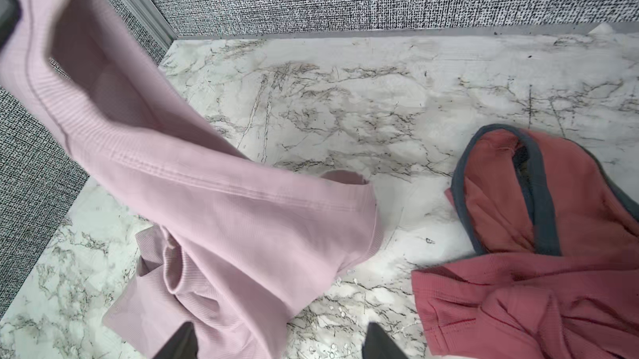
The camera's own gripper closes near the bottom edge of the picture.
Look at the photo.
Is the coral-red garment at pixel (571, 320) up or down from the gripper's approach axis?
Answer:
down
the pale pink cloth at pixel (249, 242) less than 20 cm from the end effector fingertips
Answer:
yes
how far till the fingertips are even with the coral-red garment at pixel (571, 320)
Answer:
6.8 cm
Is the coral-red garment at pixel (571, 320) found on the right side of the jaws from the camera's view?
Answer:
yes
